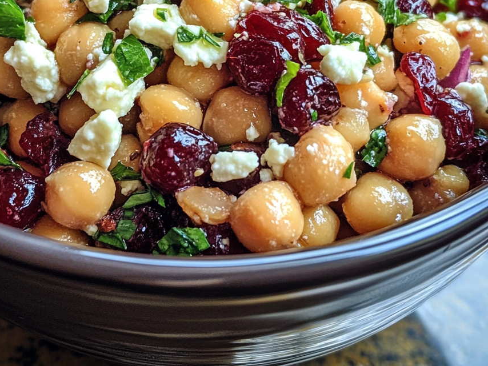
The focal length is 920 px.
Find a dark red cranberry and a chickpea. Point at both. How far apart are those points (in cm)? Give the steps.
Dark red cranberry: at (176, 157), depth ≈ 14.2 cm
Chickpea: at (320, 167), depth ≈ 14.2 cm
Difference in the image plane ≈ 2.2 cm
Depth difference = 14.2 - 14.2 = 0.0 cm
Total distance = √(difference in the image plane² + depth difference²) = √(2.2² + 0.0²) = 2.2 cm
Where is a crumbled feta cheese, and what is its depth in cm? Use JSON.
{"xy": [34, 65], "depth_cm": 15.0}
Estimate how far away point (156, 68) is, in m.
0.156
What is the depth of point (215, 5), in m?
0.152
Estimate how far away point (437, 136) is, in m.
0.150
